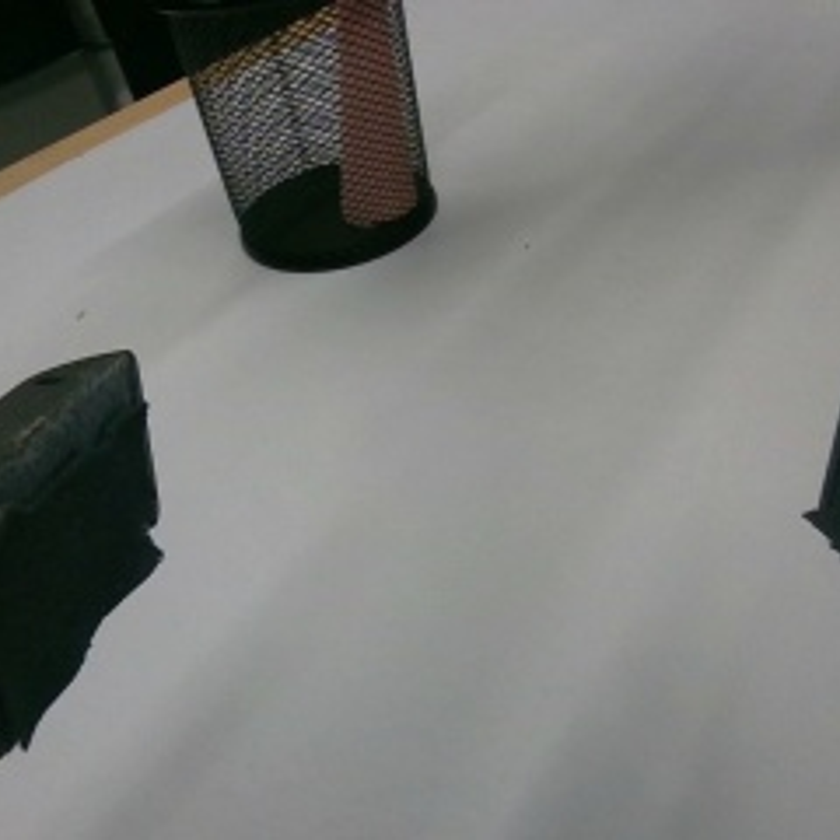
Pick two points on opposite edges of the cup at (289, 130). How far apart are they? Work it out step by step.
Actual size: about 7.5 cm
Edges: (212, 143), (416, 109)
Apparent size = sqrt((416 - 212)^2 + (143 - 109)^2) = 207 px
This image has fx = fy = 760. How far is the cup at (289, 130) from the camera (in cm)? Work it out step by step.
Distance = focal length * actual size / apparent size = 760 * 7.5 / 207 = 27.5 cm
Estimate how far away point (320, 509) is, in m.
0.200
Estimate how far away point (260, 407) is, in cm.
23.5
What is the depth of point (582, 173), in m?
0.319
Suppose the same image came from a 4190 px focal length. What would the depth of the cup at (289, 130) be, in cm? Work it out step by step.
Distance = focal length * actual size / apparent size = 4190 * 7.5 / 207 = 151.8 cm
